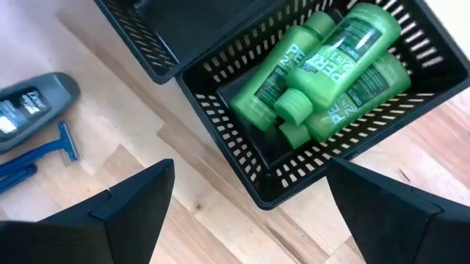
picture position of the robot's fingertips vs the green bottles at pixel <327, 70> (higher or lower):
Lower.
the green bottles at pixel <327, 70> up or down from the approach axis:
Up.
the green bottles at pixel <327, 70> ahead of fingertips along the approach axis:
0.06 meters.
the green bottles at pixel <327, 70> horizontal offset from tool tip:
Right by 0.05 meters.
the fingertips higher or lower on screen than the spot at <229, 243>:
Higher.
